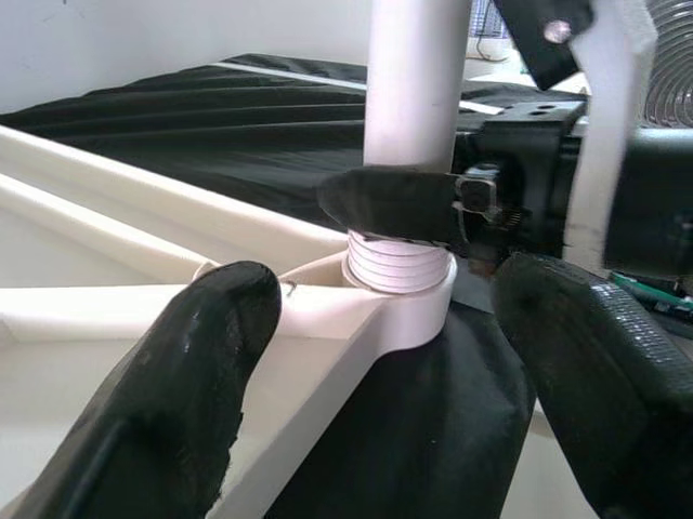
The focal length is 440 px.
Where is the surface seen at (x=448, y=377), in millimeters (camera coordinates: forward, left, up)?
(224, -48, -61)

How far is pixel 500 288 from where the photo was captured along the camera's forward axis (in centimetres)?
9.8

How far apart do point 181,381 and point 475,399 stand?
181 mm

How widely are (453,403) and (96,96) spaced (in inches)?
29.78

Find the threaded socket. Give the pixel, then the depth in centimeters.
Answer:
(400, 269), 19.3 centimeters

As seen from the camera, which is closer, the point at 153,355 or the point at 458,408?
the point at 153,355

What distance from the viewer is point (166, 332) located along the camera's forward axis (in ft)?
0.216

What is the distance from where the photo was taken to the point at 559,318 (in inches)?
2.98

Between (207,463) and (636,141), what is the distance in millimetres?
121

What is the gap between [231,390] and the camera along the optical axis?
75 mm

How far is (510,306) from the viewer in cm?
9.4

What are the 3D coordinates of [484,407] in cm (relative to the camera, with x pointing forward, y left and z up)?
(21.0, -6.2, -7.1)

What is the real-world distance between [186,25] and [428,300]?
85.4 cm

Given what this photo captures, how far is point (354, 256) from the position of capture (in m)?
0.202

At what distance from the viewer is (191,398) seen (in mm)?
62

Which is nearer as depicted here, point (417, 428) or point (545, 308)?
point (545, 308)

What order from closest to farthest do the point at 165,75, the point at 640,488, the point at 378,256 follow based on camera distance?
1. the point at 640,488
2. the point at 378,256
3. the point at 165,75

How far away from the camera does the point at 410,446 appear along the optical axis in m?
0.194
